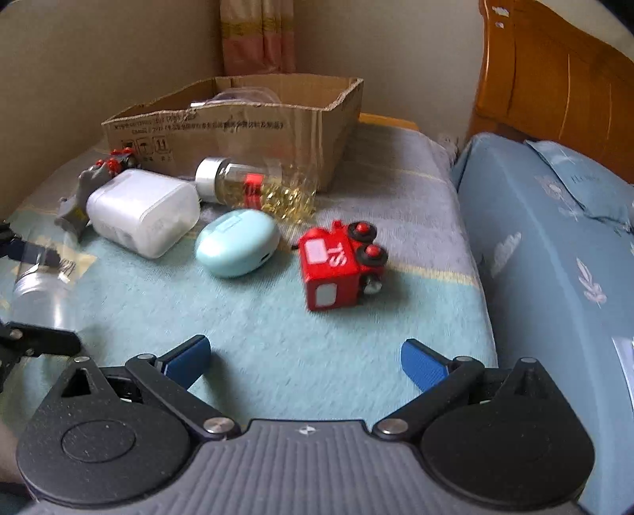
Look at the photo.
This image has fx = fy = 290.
**Question:** Give a pixel on the red toy train, and its distance along the optical axis in millimeters. Don't guess: give 'absent' if it isn't shown.
**Answer:** 337,265, 158 mm

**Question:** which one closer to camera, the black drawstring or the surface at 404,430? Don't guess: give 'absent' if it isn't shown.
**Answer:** absent

